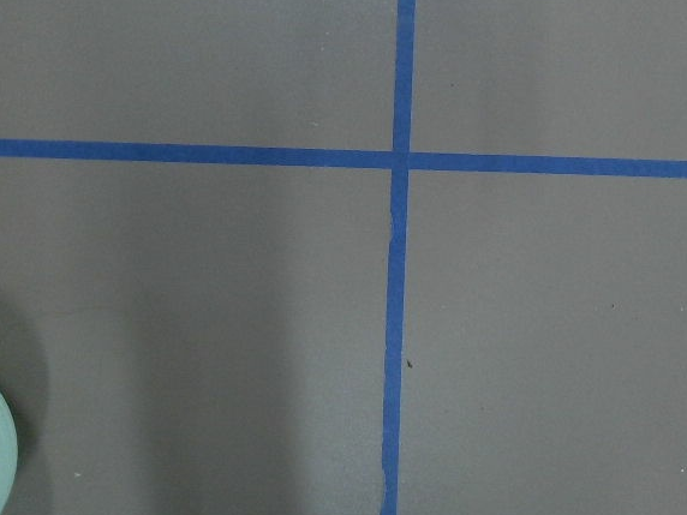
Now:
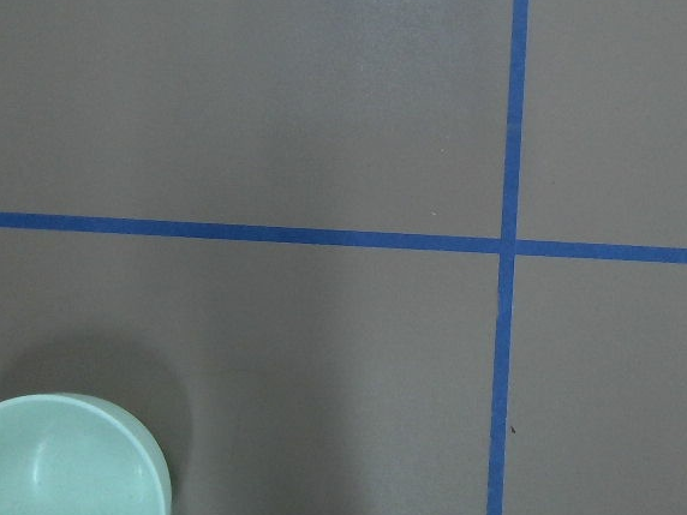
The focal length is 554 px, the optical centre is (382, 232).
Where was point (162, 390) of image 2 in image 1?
[8, 334]
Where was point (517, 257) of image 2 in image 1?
[410, 172]
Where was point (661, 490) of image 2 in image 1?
[572, 423]
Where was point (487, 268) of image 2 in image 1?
[377, 185]
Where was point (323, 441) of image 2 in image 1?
[197, 384]
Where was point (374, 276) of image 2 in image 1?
[247, 198]
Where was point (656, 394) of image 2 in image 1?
[567, 320]
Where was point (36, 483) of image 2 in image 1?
out of view
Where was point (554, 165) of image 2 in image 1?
[451, 65]
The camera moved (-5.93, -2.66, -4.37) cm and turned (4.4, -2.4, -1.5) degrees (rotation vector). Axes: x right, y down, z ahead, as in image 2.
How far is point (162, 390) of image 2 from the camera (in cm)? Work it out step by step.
Match in image 1: (8, 334)
Lens distortion: small
Corrected for the turn = (8, 334) rotated by (-4.4, 2.4, 1.5) degrees = (32, 366)
Parallax in x = 32 - 162 = -130 px
Pixels from centre = 32 - 382 = -350 px
Depth = (focal length * move right - pixels from centre * move ahead) / parallax = (554 * (-5.93) - (-350) * (-4.37)) / (-130) = (-3285.22 - 1529.5) / (-130) = -4814.72 / (-130) = 37.0 cm
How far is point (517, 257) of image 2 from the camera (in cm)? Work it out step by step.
Match in image 1: (410, 172)
Lens distortion: small
Corrected for the turn = (410, 172) rotated by (-4.4, 2.4, 1.5) degrees = (434, 216)
Parallax in x = 434 - 517 = -83 px
Pixels from centre = 434 - 382 = 52 px
Depth = (focal length * move right - pixels from centre * move ahead) / parallax = (554 * (-5.93) - 52 * (-4.37)) / (-83) = (-3285.22 - (-227.24)) / (-83) = -3057.98 / (-83) = 36.8 cm
